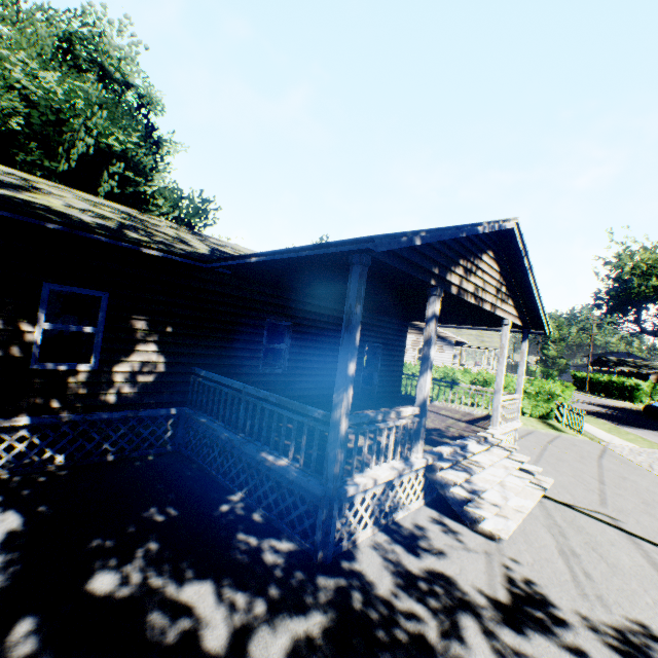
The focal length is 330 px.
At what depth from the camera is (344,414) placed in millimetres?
4750

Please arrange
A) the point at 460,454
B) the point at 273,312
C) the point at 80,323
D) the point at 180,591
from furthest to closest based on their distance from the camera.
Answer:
the point at 80,323
the point at 273,312
the point at 460,454
the point at 180,591

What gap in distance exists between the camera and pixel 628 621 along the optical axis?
4.36m

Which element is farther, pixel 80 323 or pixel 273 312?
pixel 80 323

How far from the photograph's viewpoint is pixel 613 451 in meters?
13.9

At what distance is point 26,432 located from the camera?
20.0ft

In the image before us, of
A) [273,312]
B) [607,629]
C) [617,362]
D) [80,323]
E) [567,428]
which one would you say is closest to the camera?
[607,629]

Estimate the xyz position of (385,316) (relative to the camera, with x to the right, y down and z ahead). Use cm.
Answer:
(240, -55, 1412)

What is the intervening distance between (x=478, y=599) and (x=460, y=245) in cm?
618

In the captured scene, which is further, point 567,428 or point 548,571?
point 567,428

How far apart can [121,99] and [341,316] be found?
32354 millimetres

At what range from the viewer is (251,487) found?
6.06 metres

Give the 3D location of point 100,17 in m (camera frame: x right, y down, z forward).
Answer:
(-19.51, -26.53, 28.06)

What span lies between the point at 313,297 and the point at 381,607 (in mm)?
8310

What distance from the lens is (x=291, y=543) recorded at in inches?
200

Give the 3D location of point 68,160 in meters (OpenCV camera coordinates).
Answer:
(-18.44, -11.90, 23.28)

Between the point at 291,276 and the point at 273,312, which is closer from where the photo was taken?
the point at 291,276

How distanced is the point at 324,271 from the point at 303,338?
4.63 meters

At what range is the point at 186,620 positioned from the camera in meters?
3.54

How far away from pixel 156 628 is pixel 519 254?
403 inches

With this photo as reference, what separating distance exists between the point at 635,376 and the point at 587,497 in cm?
7367

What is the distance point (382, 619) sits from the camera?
12.7 feet

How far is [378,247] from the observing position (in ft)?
13.7
